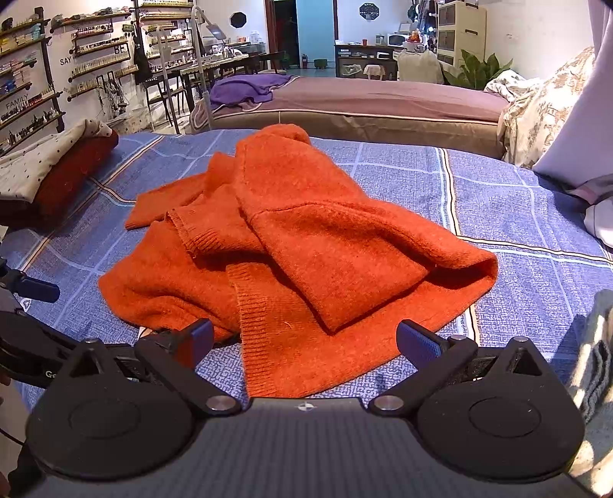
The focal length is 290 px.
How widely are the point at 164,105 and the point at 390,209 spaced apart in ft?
14.083

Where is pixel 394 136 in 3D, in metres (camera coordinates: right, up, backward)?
(0.290, 0.400, -0.898)

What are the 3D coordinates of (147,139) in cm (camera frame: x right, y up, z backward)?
(-39.8, 27.6, -57.6)

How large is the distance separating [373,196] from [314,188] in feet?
0.459

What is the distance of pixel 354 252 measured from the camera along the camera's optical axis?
24.9 centimetres

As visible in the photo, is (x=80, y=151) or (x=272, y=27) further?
(x=272, y=27)

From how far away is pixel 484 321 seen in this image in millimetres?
238

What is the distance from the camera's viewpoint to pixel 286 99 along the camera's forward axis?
3.084 ft

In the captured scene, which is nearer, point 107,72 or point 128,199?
point 128,199

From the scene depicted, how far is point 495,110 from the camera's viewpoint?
0.838 metres

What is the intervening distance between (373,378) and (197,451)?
7.64 inches

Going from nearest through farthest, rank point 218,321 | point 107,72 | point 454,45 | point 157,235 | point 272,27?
point 218,321, point 157,235, point 454,45, point 107,72, point 272,27

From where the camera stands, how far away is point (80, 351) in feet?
0.208

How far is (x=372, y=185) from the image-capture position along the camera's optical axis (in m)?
0.409

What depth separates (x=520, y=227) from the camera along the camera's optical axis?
328 mm

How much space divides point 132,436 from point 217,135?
0.665 m

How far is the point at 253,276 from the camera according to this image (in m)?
0.248

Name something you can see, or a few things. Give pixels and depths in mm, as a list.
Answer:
- purple cloth (249, 86): 951 mm
- sweater (299, 253): 235 mm
